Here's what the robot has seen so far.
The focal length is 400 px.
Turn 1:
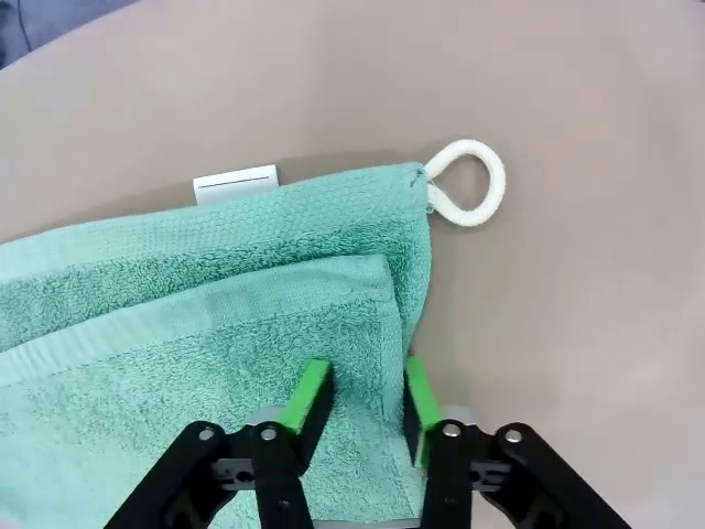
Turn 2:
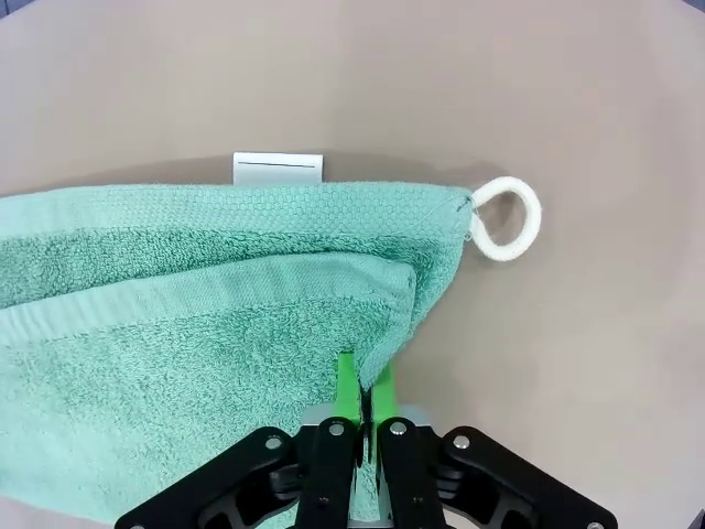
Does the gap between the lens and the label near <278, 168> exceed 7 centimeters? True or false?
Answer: true
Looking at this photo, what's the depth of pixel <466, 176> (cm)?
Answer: roughly 13.4 centimeters
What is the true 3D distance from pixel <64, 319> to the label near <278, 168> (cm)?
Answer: roughly 10.9 centimeters
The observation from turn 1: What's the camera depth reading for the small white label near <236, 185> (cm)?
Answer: roughly 13.2 centimeters
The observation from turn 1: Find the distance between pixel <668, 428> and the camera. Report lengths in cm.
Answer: roughly 16.5 centimeters
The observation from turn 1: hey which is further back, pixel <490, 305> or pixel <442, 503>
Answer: pixel <490, 305>
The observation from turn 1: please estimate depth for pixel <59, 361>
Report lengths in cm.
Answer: roughly 14.4 centimeters
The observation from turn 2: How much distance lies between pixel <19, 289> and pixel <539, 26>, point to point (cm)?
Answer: roughly 23.7 centimeters
